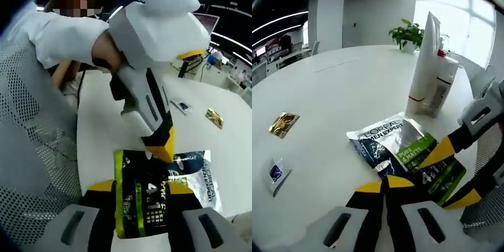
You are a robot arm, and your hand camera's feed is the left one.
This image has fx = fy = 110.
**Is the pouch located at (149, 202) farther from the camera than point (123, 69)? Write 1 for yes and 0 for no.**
1

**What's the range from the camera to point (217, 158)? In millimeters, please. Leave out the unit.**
153

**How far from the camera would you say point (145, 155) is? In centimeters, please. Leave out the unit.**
15.2

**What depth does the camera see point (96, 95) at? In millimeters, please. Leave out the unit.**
246

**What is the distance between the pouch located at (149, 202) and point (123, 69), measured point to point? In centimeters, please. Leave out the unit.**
14.1

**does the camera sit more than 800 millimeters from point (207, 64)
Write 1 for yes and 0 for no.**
1

